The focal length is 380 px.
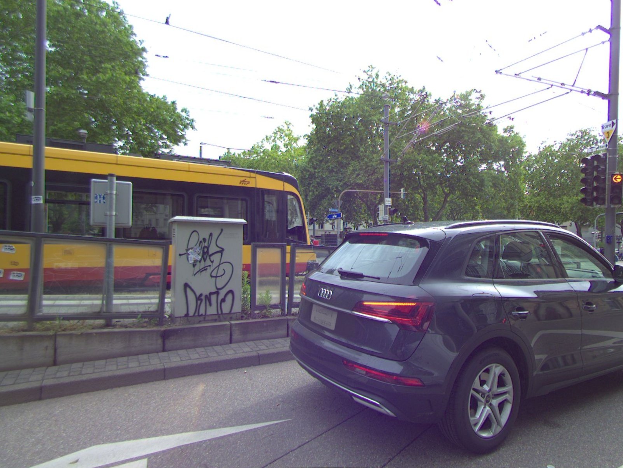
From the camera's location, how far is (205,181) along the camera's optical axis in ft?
34.5

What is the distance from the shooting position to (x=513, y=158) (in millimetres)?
42666

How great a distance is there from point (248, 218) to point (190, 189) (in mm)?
1764

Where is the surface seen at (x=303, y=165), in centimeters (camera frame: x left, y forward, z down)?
(82, 4502, -767)

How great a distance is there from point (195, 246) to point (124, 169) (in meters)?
6.11

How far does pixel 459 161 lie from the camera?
37.2 m

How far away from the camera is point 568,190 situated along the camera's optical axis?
227 ft

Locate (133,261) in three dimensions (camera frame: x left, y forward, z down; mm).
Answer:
(4344, 9658, 648)

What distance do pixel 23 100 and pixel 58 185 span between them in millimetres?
5674

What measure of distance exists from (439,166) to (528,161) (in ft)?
170

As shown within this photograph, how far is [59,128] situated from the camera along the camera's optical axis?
25.3 metres

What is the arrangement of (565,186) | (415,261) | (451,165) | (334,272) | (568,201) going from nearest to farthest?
1. (415,261)
2. (334,272)
3. (451,165)
4. (568,201)
5. (565,186)

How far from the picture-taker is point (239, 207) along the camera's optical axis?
1273 centimetres

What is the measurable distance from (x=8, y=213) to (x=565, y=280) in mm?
10185

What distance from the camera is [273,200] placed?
1159 centimetres

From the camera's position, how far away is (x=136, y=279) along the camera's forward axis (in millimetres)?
9824

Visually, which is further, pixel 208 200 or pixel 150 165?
pixel 208 200

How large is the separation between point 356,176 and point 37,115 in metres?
40.0

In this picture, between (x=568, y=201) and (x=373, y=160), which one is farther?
(x=568, y=201)

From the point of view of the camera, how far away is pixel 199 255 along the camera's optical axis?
15.5ft

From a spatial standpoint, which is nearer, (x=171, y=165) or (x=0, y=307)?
(x=0, y=307)

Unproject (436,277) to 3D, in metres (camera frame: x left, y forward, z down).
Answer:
(-0.87, 2.62, 0.29)

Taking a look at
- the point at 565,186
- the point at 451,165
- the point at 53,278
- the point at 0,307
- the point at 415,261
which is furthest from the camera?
the point at 565,186
